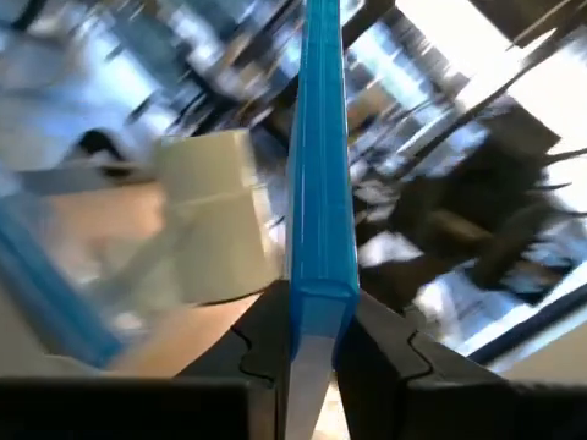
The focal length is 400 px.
Q: How do point (x=347, y=284) and point (x=532, y=414) compare, which is closer to the camera?
A: point (x=532, y=414)
Q: I'd like the distance from the camera to point (x=137, y=339).
A: about 37 cm
Q: Depth to point (x=302, y=143), please.
A: about 10 cm
Q: Estimate depth: point (x=179, y=168).
A: about 35 cm
